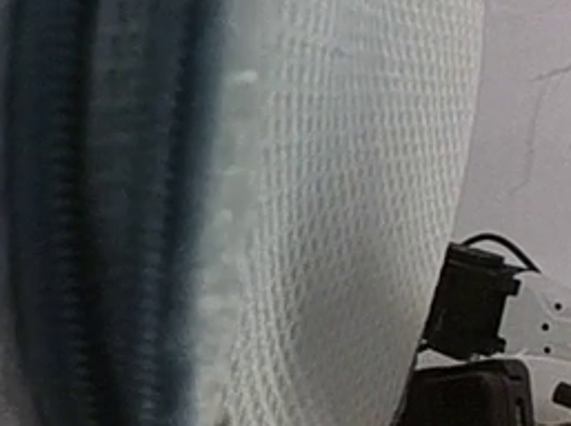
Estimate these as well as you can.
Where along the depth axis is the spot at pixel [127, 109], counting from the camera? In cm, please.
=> ~7 cm
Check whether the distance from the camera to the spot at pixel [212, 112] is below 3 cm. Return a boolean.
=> false
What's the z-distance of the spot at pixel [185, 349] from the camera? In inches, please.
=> ~3 in
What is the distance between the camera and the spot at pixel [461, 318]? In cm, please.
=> ~59 cm
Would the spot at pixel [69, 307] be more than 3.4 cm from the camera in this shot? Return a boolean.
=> true
